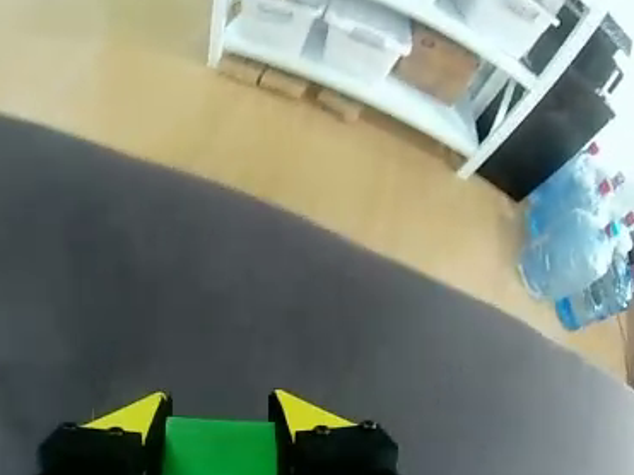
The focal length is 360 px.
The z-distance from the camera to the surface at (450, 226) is 127 cm.
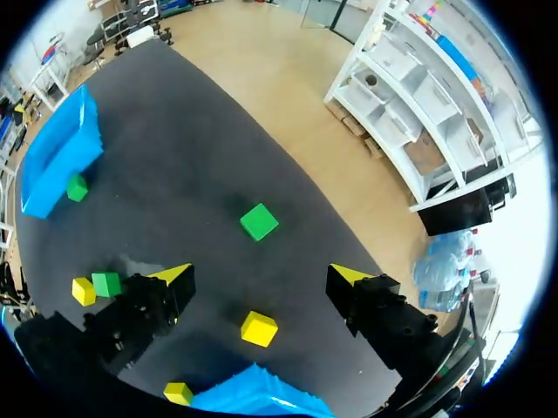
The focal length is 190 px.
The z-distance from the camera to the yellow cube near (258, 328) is 16 cm.
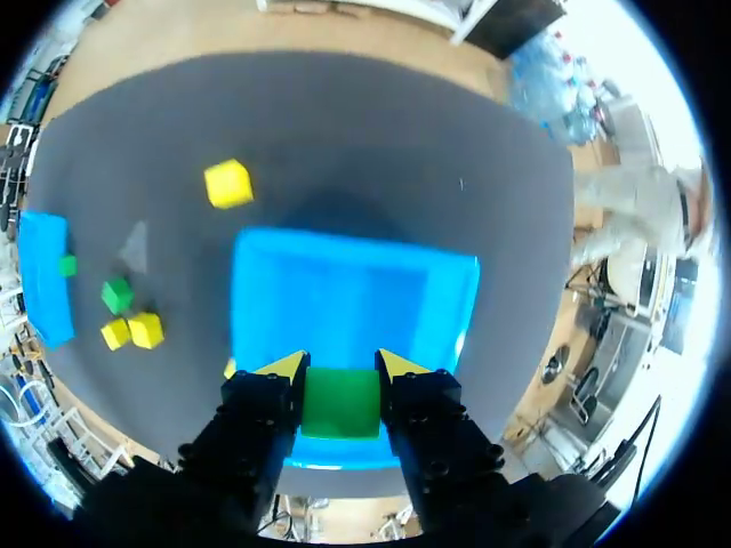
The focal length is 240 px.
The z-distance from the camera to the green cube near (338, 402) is 9 cm.
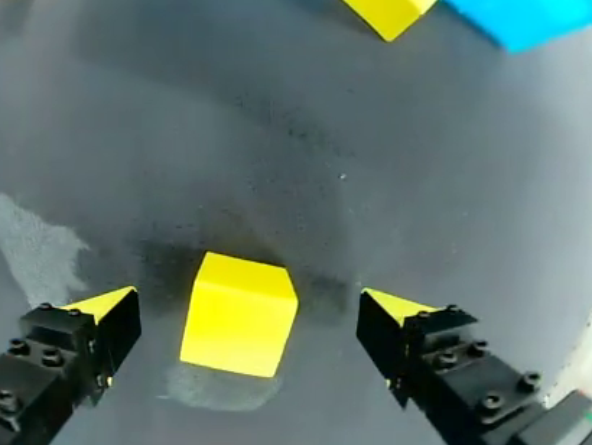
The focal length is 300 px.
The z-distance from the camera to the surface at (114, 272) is 10 cm.
